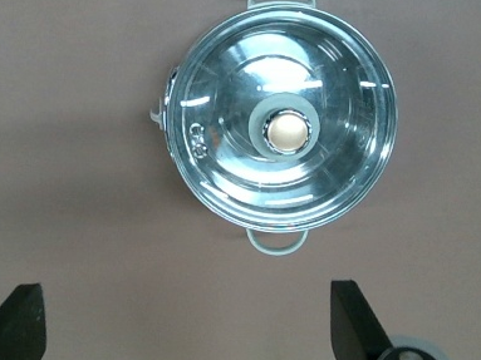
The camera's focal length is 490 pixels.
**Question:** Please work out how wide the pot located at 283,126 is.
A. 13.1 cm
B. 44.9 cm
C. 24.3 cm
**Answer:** C. 24.3 cm

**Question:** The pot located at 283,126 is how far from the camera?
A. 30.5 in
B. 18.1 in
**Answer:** B. 18.1 in

